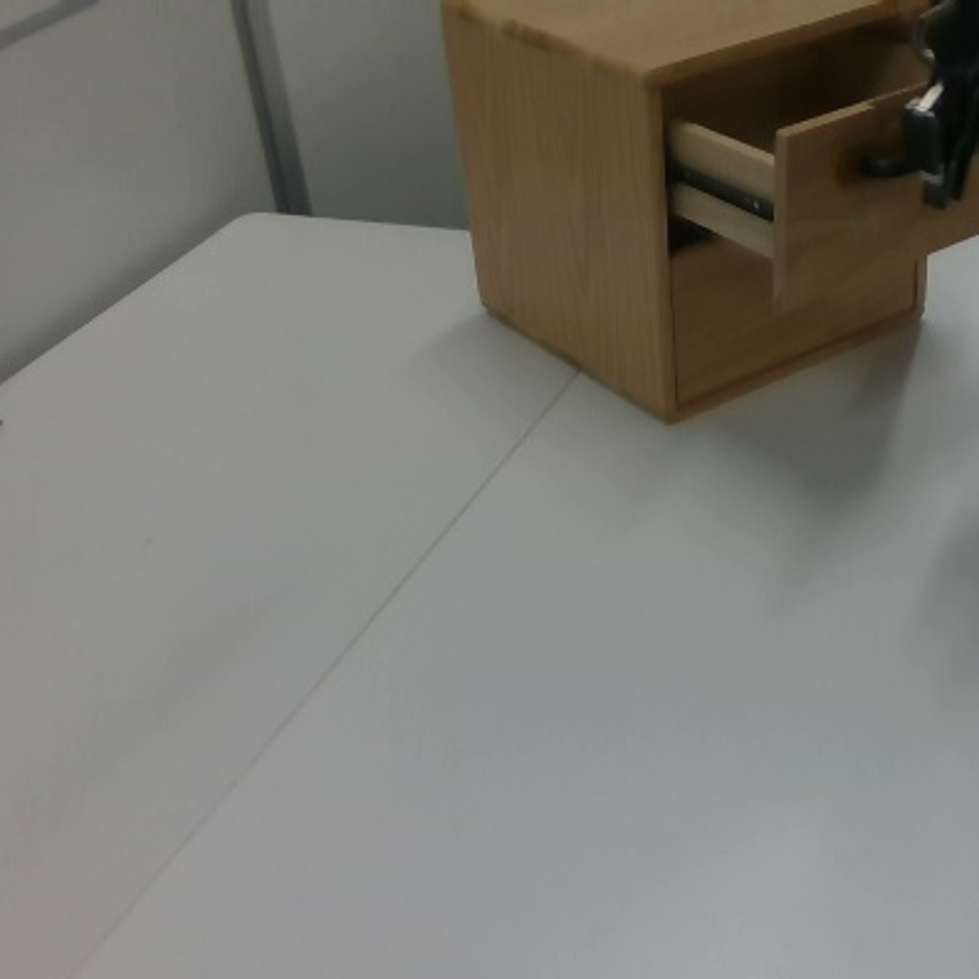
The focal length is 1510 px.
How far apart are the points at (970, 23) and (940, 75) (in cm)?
4.6
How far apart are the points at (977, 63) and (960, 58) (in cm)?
1.3
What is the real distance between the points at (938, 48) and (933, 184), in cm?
11.2
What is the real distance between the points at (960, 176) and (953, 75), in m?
0.113
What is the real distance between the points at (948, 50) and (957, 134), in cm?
7.0
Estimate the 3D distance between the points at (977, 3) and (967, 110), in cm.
8.4
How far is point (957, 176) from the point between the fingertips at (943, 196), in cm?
1.9
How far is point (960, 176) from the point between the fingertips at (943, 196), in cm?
2.0
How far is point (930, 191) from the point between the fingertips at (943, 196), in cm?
2.7
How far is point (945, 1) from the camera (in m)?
1.087
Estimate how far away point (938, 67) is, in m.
1.117
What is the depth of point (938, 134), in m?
1.134
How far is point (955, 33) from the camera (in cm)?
109.4
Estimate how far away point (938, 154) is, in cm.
115.0
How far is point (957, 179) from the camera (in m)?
1.215
